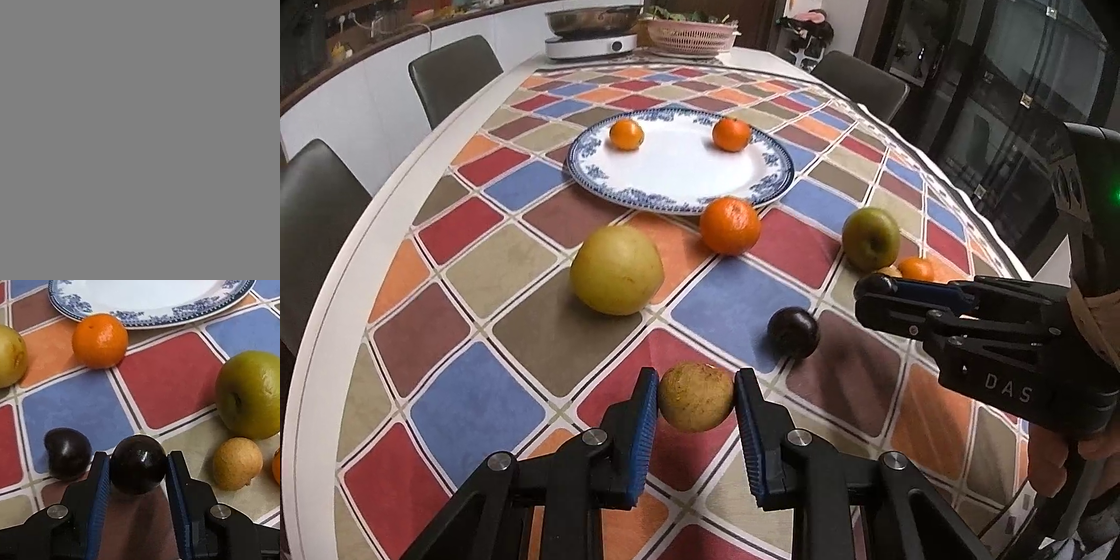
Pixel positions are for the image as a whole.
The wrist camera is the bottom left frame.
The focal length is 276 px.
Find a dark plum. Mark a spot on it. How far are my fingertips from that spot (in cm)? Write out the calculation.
Where the fingertips would meet: at (140, 462), depth ≈ 12.9 cm
Dark plum: at (137, 463), depth ≈ 11.0 cm
Ahead = object depth - fingertip depth = 11.0 - 12.9 = -1.9 cm
Right of the fingertips ≈ -0.1 cm
Down from the fingertips ≈ -0.5 cm
Straight-line distance = √(ahead² + right² + down²) = √((-1.9)² + (-0.1)² + (-0.5)²) = 2.0 cm
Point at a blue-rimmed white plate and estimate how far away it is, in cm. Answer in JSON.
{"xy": [240, 281], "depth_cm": 22.9}
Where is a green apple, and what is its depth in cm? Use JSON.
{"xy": [257, 393], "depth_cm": 12.5}
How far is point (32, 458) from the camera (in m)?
0.165
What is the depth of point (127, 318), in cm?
21.5
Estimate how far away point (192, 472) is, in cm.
14.7
